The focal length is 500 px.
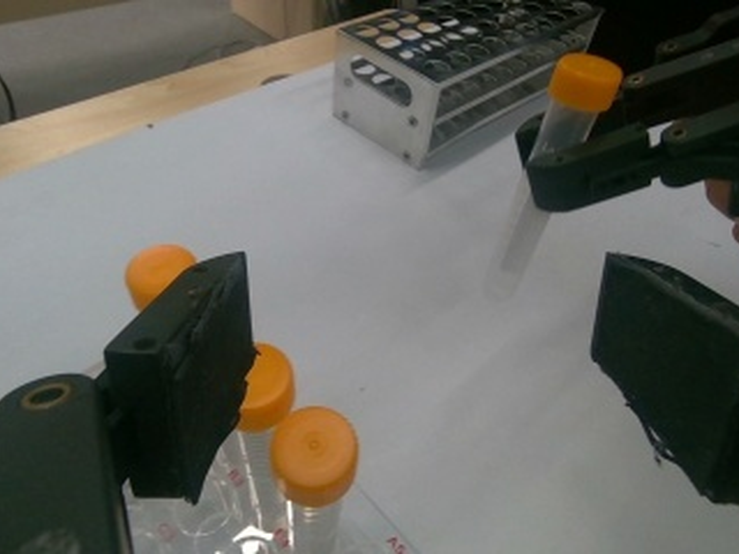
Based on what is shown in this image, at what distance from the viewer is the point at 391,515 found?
22.0 cm

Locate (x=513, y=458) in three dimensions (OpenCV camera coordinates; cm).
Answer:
(7.0, 8.8, 24.3)

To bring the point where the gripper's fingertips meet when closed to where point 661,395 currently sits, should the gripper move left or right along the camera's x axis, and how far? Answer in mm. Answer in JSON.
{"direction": "right", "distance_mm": 38}

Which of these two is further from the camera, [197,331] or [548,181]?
[548,181]

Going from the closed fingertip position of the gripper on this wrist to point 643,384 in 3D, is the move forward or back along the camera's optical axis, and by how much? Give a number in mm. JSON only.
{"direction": "back", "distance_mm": 26}

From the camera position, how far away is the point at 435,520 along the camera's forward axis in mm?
221

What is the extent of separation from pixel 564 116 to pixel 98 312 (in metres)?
0.253

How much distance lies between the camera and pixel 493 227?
355 mm

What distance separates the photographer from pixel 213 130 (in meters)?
0.401

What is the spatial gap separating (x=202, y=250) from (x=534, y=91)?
1.104ft

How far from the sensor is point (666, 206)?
1.280 feet

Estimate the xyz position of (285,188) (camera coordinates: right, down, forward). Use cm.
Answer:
(-6.1, -6.4, 36.2)

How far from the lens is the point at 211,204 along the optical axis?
34.4 cm

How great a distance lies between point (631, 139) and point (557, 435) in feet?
0.508

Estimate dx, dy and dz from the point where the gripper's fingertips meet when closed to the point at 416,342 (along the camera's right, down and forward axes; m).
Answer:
(0.016, 0.031, 0.170)

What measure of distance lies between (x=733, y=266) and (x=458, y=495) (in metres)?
0.270

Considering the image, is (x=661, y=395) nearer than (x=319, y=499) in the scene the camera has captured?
Yes

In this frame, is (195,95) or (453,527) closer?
(453,527)

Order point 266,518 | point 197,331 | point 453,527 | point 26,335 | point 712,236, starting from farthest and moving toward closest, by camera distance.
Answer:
point 712,236
point 26,335
point 453,527
point 266,518
point 197,331

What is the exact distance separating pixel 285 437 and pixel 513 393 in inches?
7.10

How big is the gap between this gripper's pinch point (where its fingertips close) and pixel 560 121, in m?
0.100

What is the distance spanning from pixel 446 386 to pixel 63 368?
0.648 feet

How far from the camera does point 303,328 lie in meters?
0.282

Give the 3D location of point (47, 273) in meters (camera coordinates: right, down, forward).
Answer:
(-0.189, -0.002, 0.292)

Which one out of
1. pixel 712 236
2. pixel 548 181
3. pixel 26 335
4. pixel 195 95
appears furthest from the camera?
pixel 195 95

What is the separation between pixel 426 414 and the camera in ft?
0.835

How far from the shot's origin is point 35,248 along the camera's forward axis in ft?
0.995
